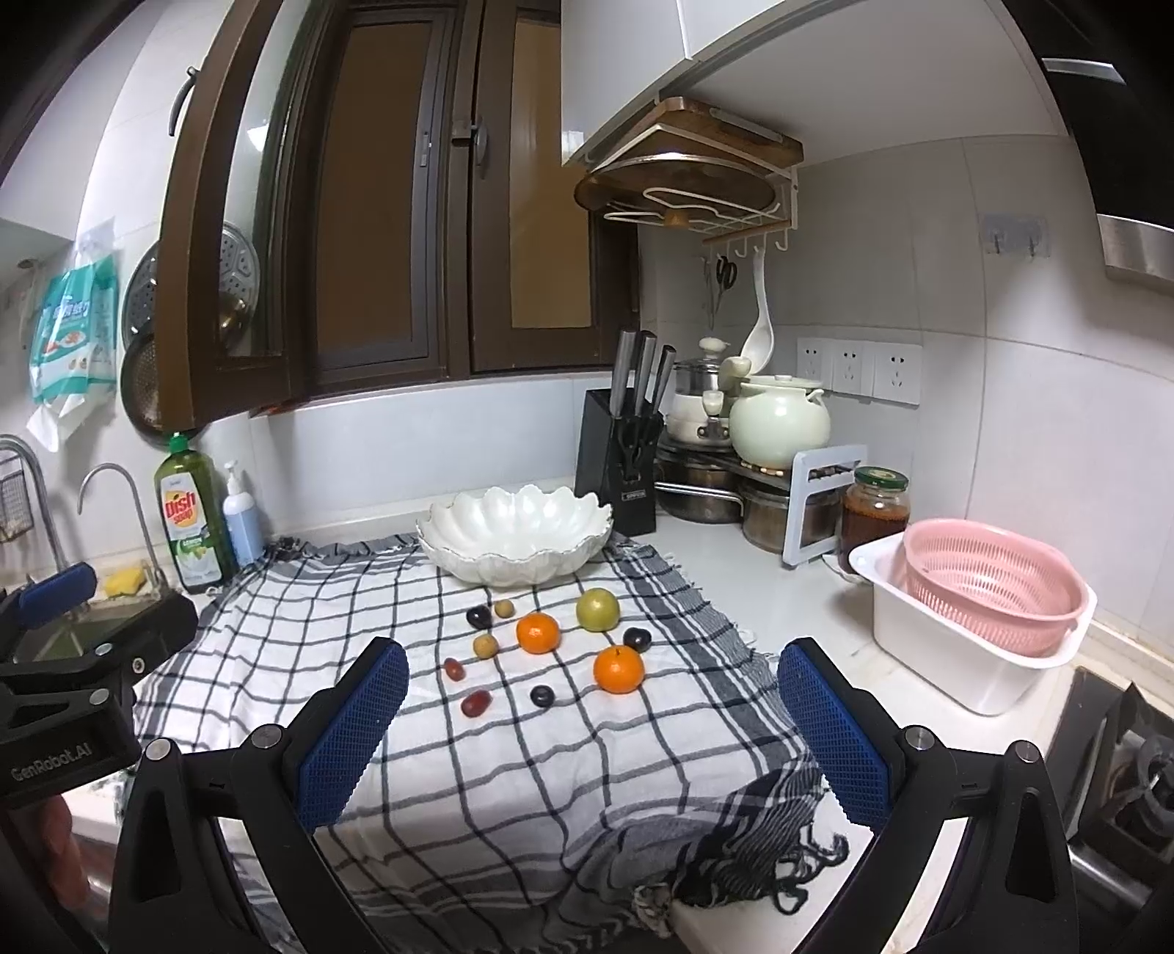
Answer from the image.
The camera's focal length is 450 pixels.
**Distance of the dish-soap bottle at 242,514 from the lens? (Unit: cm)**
56.3 cm

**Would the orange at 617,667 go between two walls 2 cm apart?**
no

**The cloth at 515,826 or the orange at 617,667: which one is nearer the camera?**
the cloth

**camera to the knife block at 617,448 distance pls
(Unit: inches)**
26.8 in

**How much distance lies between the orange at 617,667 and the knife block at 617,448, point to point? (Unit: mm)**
376 mm

